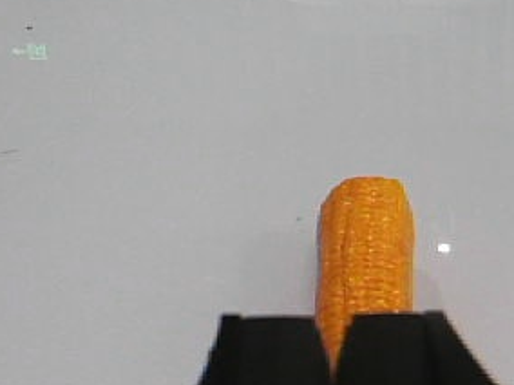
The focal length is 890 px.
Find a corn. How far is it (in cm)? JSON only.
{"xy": [364, 252], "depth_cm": 35.8}
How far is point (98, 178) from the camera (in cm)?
51.1
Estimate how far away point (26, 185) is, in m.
0.509
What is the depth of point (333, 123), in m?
0.553
